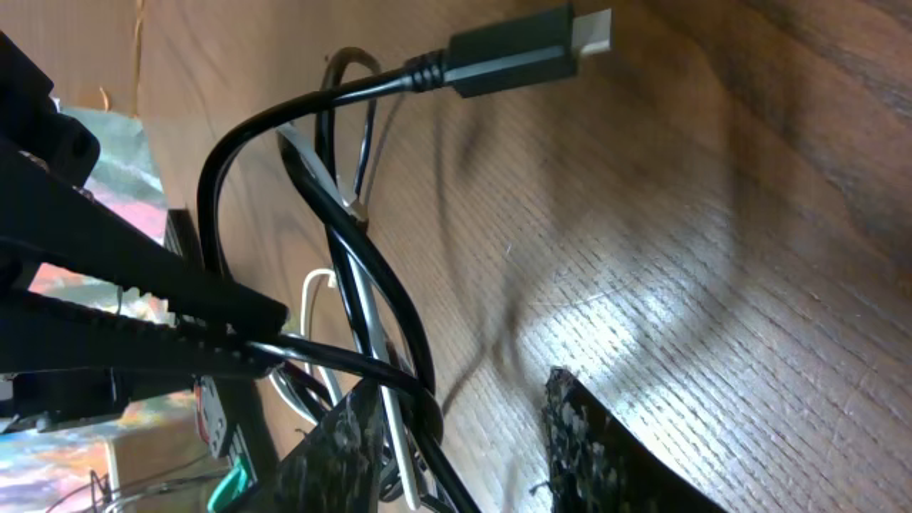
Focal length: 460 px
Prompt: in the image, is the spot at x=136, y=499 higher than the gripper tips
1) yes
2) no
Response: 2

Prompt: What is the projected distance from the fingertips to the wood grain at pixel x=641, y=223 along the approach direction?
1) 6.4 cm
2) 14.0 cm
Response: 1

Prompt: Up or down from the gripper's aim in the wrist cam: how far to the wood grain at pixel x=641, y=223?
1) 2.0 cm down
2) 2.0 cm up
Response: 2

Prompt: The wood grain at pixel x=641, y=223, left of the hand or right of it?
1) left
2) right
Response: 2

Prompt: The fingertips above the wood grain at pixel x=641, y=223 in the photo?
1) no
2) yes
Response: 1

